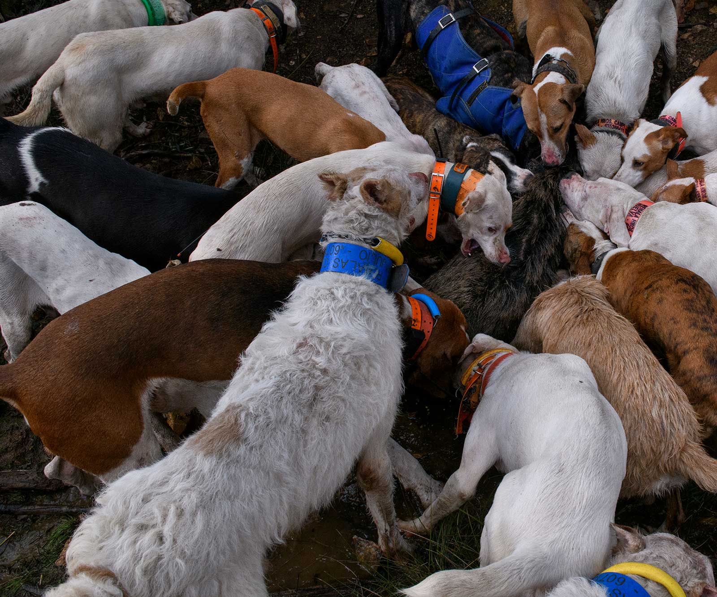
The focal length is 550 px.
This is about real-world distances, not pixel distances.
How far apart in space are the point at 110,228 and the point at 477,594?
10.6 ft

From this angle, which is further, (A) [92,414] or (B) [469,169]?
(B) [469,169]

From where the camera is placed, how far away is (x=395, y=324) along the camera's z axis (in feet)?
9.87

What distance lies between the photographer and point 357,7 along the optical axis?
21.4 ft

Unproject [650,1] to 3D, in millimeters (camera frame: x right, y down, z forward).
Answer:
(2865, -2915, 5434)

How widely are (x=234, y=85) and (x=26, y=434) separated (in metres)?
3.17

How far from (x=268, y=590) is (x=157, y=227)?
2.49m

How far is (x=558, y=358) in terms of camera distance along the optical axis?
10.4ft

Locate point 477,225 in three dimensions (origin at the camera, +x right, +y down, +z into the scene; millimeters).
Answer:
(877, -537, 4102)

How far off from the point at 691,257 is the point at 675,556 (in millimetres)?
2134

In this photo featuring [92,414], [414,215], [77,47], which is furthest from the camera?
[77,47]

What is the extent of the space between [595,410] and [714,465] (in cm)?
73

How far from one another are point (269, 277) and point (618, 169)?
11.0 feet

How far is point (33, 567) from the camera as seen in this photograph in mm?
3547

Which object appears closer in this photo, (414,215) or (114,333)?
(114,333)

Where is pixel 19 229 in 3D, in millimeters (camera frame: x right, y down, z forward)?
(-2121, -428, 3465)

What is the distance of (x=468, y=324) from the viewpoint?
401cm

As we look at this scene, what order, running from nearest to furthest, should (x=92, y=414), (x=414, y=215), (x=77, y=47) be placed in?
(x=92, y=414) → (x=414, y=215) → (x=77, y=47)

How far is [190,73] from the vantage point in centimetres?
505

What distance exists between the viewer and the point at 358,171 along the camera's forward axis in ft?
11.5

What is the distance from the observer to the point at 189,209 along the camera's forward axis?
3971 mm

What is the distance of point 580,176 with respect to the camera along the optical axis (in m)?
4.67

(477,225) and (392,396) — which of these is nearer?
(392,396)
